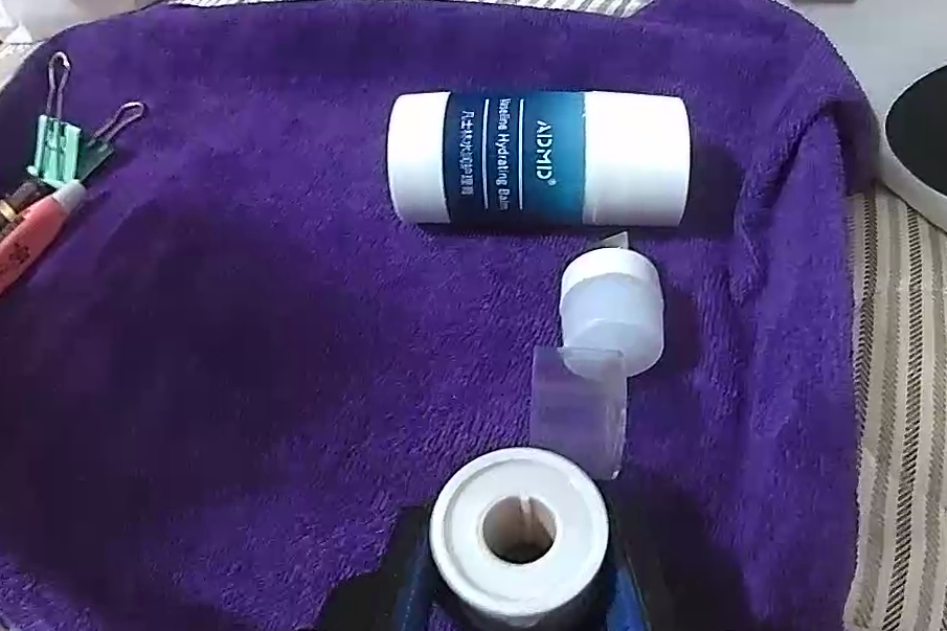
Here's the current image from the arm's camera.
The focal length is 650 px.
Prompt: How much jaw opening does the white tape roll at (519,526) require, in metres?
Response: Approximately 0.029 m.

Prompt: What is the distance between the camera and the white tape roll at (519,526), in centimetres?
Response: Approximately 10.8 cm.

